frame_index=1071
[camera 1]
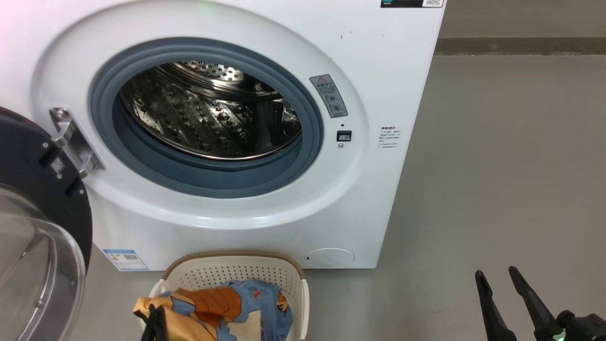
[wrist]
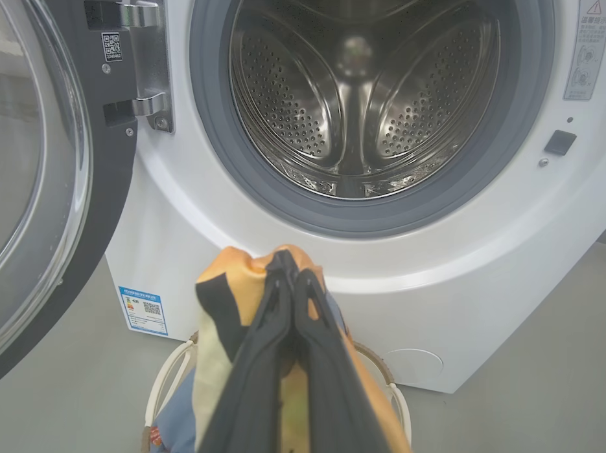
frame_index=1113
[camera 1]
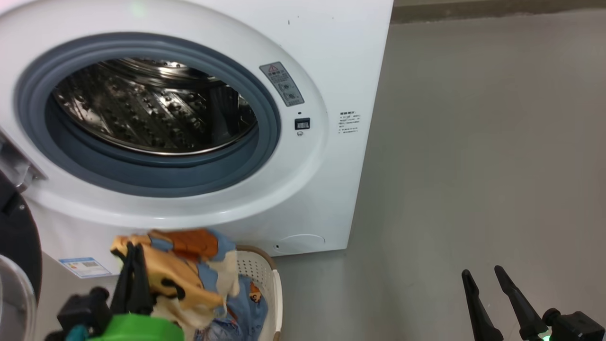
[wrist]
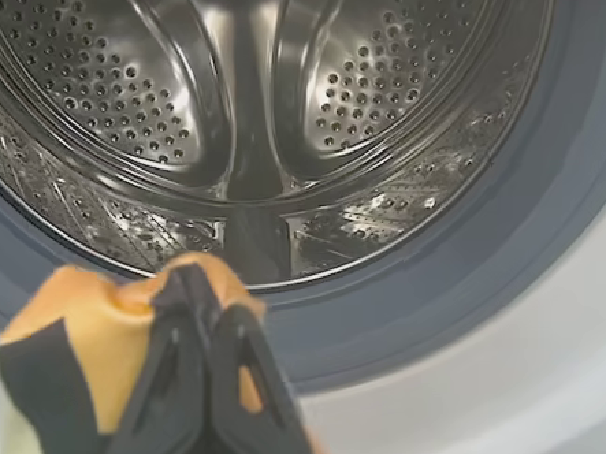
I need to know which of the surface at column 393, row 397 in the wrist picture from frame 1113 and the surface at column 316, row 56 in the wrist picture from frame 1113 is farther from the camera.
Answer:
I think the surface at column 316, row 56 in the wrist picture from frame 1113.
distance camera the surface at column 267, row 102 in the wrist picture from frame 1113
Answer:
Approximately 22.3 inches.
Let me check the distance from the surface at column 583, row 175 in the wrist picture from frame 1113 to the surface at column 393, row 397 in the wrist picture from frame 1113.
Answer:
Looks like 5.6 inches.
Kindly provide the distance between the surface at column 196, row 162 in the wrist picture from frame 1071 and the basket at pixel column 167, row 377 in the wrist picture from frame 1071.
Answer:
Best guess: 10.3 inches.
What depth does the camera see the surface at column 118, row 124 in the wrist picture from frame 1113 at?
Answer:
Roughly 21.5 inches from the viewpoint.
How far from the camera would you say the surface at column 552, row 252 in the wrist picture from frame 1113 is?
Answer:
12.4 inches.
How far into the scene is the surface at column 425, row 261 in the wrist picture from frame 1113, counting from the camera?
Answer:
13.1 inches.
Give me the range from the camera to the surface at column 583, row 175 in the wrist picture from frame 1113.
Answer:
It's roughly 11.5 inches from the lens.
